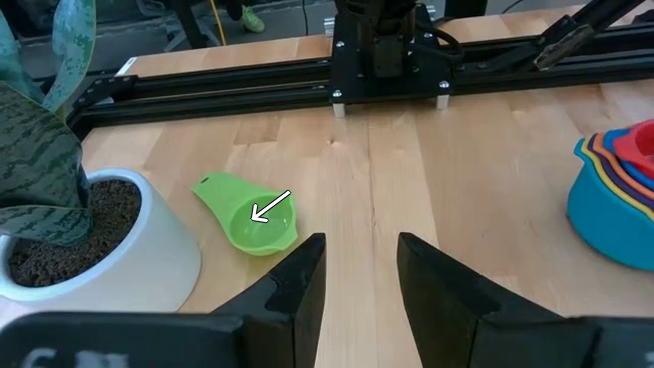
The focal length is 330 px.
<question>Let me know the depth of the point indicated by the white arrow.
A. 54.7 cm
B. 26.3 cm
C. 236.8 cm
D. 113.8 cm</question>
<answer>B.</answer>
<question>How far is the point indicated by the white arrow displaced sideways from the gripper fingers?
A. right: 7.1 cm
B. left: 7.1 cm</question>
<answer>B.</answer>
